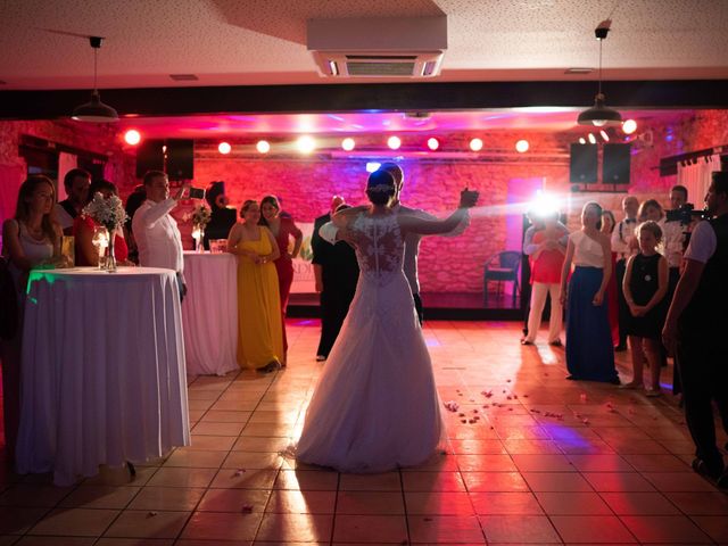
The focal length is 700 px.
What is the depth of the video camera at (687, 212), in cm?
521.1
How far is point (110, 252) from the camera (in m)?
3.780
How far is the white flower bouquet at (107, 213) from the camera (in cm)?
380.9
